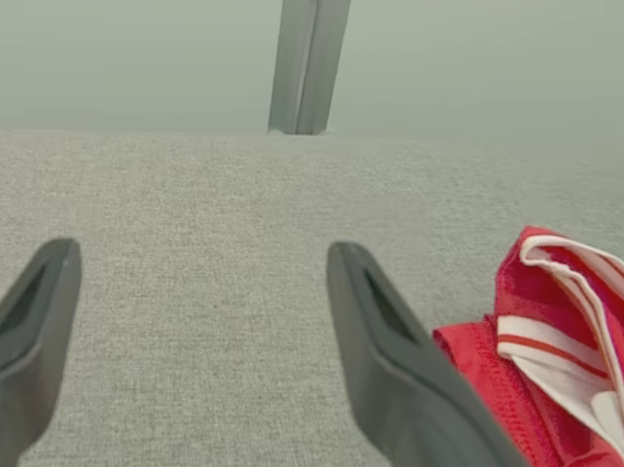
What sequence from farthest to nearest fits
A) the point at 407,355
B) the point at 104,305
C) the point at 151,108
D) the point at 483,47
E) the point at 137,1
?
the point at 483,47 > the point at 151,108 > the point at 137,1 > the point at 104,305 > the point at 407,355

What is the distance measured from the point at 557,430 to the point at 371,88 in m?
0.610

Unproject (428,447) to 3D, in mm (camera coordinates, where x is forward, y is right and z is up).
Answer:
(74, 13, -24)

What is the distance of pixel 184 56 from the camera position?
71.0cm

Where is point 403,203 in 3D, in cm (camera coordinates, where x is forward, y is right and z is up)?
(38.3, 5.3, 1.8)

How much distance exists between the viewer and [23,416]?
75 mm

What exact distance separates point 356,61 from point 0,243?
56.1cm

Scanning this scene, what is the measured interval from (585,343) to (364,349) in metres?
0.195

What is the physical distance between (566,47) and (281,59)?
35.0cm

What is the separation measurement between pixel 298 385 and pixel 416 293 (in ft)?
0.285

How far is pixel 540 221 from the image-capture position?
0.389m

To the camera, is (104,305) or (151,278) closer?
(104,305)

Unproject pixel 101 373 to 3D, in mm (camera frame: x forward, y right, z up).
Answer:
(232, -82, -55)

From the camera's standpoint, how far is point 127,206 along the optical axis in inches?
13.17

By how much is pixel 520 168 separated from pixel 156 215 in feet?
0.852

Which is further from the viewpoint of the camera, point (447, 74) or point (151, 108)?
point (447, 74)

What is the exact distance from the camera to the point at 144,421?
0.219 meters

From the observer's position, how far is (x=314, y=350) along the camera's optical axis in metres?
0.264

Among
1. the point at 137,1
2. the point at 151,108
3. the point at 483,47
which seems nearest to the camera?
the point at 137,1

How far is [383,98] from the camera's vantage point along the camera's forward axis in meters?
0.800

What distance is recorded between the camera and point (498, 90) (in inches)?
32.71

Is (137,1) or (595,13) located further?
(595,13)

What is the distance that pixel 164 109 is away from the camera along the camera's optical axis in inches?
29.13
